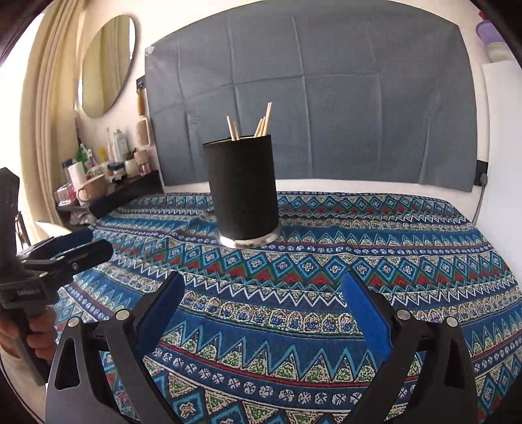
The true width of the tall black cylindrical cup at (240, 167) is 3.9 in.
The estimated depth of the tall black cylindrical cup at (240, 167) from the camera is 10.6 in.
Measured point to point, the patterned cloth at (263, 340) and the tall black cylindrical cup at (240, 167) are 8.5 in apart.
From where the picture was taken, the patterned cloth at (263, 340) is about 6.7 in away.
